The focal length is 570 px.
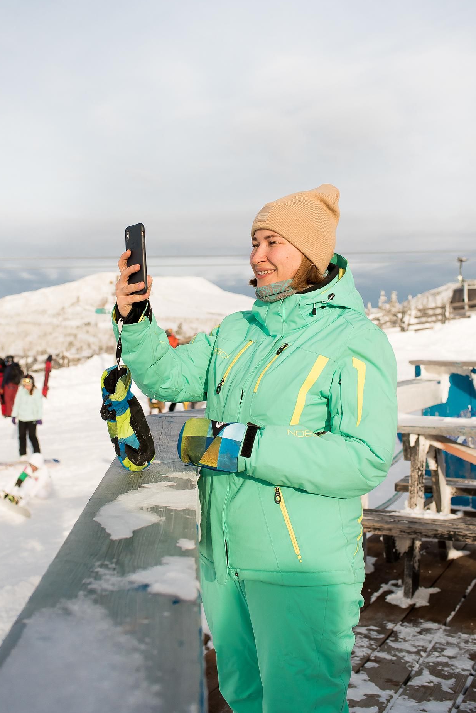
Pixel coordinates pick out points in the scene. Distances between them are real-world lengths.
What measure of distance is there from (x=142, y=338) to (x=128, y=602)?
0.96m

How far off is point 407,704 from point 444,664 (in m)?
0.56

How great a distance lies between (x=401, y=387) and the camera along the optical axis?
251 inches

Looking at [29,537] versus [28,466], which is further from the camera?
[28,466]

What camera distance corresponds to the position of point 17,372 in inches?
587

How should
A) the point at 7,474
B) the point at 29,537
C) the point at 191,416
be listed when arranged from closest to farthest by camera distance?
the point at 191,416, the point at 29,537, the point at 7,474

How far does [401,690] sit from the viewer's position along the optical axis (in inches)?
124

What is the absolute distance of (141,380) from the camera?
2.04 metres

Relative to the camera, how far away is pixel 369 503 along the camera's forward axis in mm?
7753

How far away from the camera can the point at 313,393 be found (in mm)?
1688

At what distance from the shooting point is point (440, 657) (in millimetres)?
3515

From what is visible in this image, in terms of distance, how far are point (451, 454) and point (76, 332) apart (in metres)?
30.5

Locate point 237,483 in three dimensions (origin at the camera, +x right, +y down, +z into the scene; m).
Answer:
(0.00, 0.39, 1.75)

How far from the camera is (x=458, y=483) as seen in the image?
19.7 feet

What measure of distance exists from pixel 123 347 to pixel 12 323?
3902 cm

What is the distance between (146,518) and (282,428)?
50 centimetres

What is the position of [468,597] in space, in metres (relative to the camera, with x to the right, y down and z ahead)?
(1.78, 1.86, 4.40)

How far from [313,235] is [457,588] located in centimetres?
383

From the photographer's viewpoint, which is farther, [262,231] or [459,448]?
[459,448]

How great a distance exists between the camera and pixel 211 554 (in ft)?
6.27

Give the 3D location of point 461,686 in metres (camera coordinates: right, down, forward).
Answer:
(1.24, 1.83, 3.17)

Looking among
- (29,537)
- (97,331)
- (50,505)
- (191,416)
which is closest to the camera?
(191,416)

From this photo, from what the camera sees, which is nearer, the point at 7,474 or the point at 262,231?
the point at 262,231
